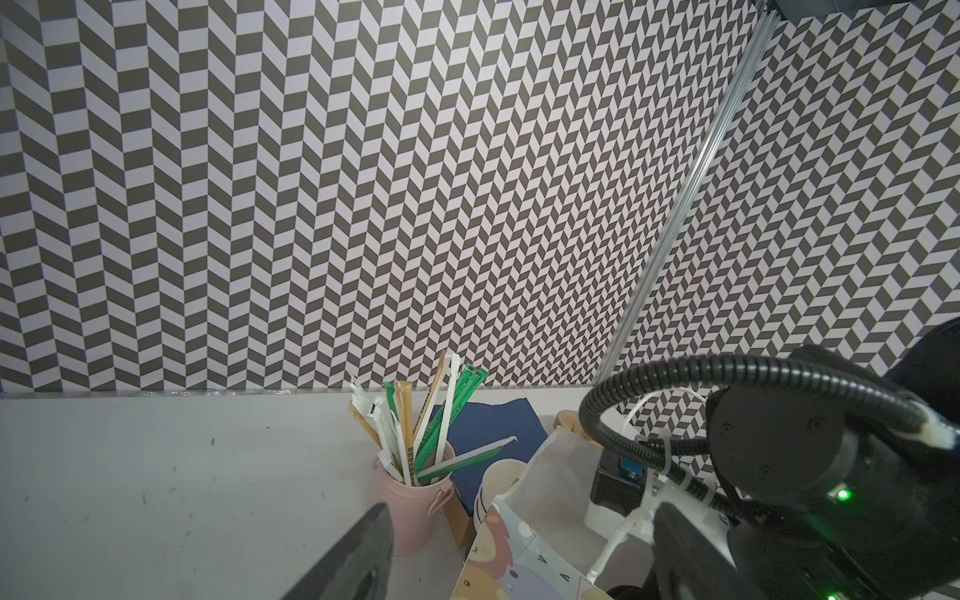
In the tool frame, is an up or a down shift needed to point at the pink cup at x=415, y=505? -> down
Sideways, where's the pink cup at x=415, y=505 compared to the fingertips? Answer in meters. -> 0.109 left
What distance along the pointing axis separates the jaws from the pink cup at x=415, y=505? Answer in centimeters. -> 20.1
